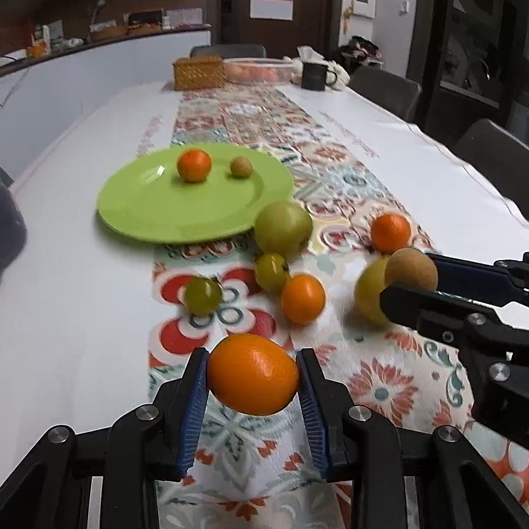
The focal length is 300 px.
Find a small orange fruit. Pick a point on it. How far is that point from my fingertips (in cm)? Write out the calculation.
Where the fingertips would meet: pixel (252, 358), depth ~ 13.1 cm
Small orange fruit: pixel (251, 375), depth ~ 10.1 cm
Ahead = object depth - fingertip depth = 10.1 - 13.1 = -3.0 cm
Right of the fingertips ~ 0.0 cm
Down from the fingertips ~ -0.2 cm
Distance = sqrt(ahead**2 + right**2 + down**2) = sqrt((-3.0)**2 + 0.0**2 + (-0.2)**2) = 3.0 cm
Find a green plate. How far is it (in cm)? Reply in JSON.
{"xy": [145, 201], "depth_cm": 31.3}
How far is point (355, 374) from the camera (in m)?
0.186
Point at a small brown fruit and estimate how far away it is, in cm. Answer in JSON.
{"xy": [241, 168], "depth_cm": 33.7}
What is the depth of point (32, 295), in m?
0.224
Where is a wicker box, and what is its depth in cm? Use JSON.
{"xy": [202, 72], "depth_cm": 75.6}
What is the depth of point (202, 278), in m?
0.212
